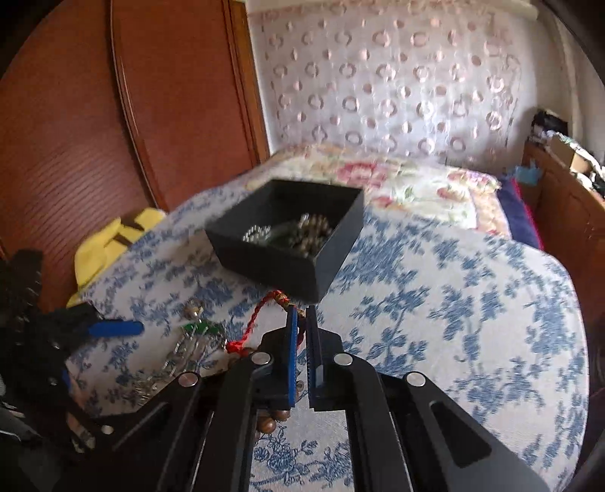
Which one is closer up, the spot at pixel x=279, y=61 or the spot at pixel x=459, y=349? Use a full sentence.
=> Between the spot at pixel x=279, y=61 and the spot at pixel x=459, y=349, the one that comes first in depth is the spot at pixel x=459, y=349.
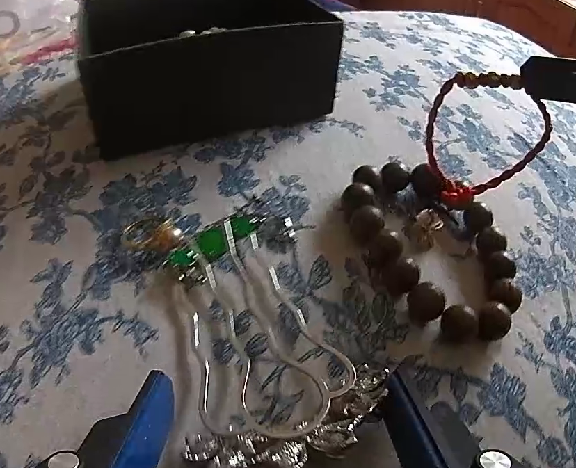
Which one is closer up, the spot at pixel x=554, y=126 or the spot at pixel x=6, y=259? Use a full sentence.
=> Between the spot at pixel x=554, y=126 and the spot at pixel x=6, y=259, the one that comes first in depth is the spot at pixel x=6, y=259.
